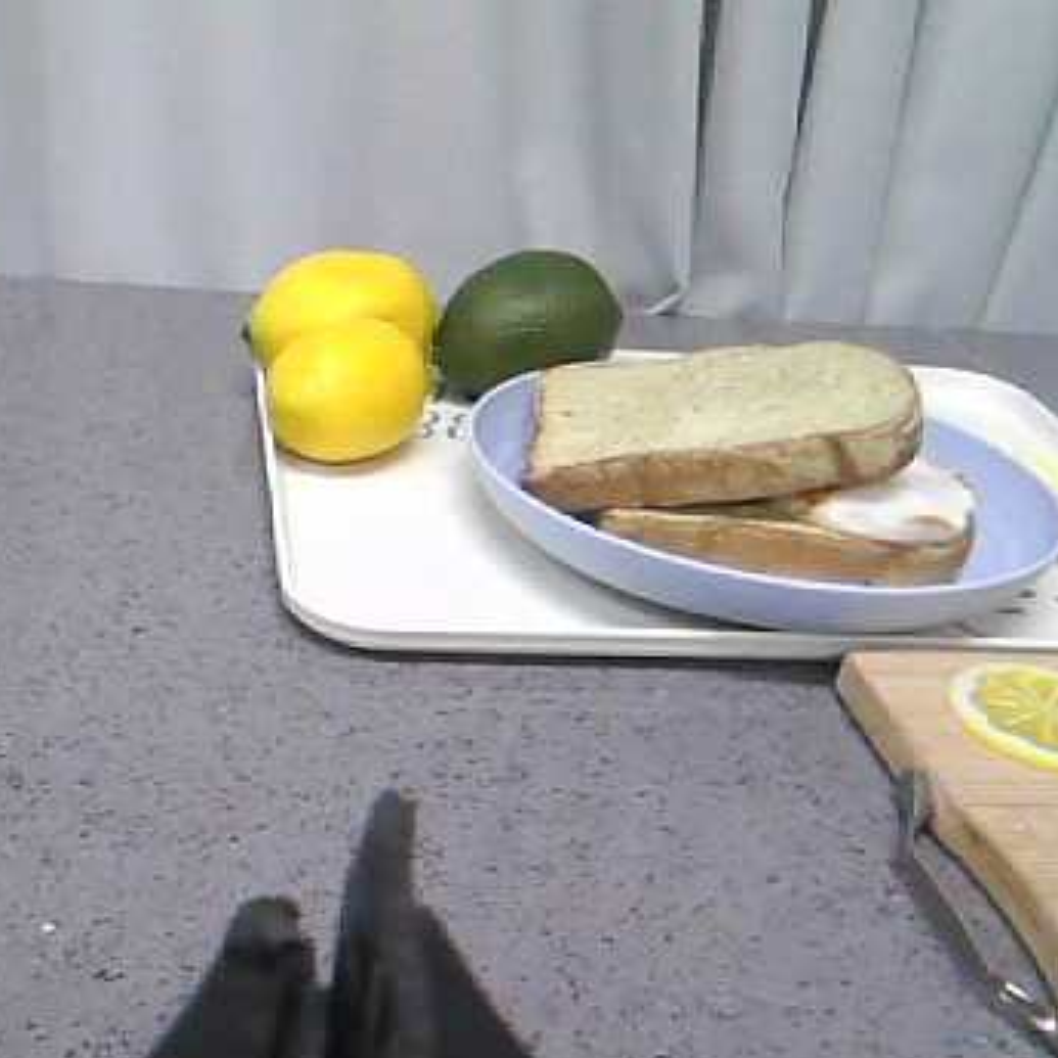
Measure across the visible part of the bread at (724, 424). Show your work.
True span ≈ 13.7 cm
Endpoints: (535, 439), (920, 410)
Span in pixels = √((920 − 535)² + (439 − 410)²) = 386 px
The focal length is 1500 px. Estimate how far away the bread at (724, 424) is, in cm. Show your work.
Depth = focal length × true span / span in pixels = 1500 × 13.7 / 386 = 53.2 cm
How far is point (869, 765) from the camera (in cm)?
47.9
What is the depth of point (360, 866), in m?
0.130
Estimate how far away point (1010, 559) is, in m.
0.560
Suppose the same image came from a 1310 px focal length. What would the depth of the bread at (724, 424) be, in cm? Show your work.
Depth = focal length × true span / span in pixels = 1310 × 13.7 / 386 = 46.5 cm
